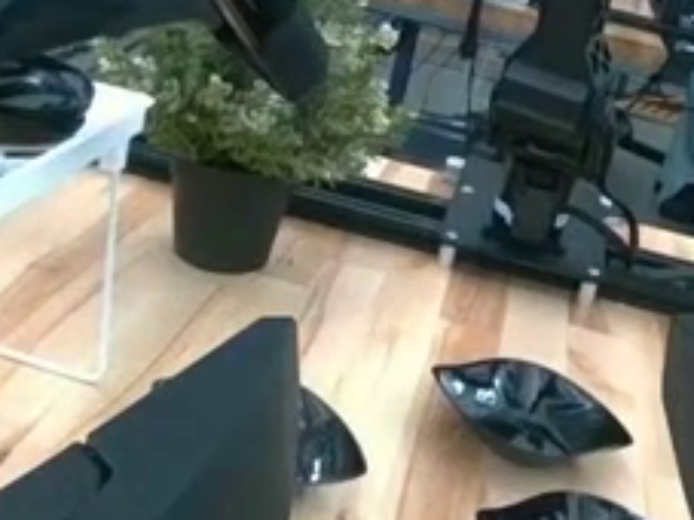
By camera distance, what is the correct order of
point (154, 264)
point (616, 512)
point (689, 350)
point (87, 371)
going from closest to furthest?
1. point (689, 350)
2. point (616, 512)
3. point (87, 371)
4. point (154, 264)

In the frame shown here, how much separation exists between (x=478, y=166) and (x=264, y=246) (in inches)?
8.54

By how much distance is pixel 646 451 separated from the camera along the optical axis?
1.865 feet

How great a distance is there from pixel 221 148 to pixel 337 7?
0.11m

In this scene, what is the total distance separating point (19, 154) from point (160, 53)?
0.655ft

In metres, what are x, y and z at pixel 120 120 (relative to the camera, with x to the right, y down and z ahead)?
(-0.099, -0.062, 0.438)

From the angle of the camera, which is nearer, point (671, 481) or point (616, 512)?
point (616, 512)

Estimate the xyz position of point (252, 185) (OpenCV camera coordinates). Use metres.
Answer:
(-0.059, -0.048, 0.635)

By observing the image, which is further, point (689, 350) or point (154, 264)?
point (154, 264)

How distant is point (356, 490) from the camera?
0.49m

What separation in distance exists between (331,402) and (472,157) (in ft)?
1.03

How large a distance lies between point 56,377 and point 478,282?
32.2 cm

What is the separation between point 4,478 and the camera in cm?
45.5

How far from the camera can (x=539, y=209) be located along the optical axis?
742 mm

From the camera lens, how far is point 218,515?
77 mm

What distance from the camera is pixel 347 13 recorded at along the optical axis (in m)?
0.59

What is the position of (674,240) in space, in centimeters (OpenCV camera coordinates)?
(28.2, -1.7, 83.9)

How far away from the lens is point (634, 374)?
65.2cm

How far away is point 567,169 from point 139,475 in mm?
686

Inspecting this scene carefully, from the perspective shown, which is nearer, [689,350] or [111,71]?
[689,350]

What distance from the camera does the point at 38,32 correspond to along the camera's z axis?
0.33 m

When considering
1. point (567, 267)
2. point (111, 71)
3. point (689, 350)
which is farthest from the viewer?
point (567, 267)

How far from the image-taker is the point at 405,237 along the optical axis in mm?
772
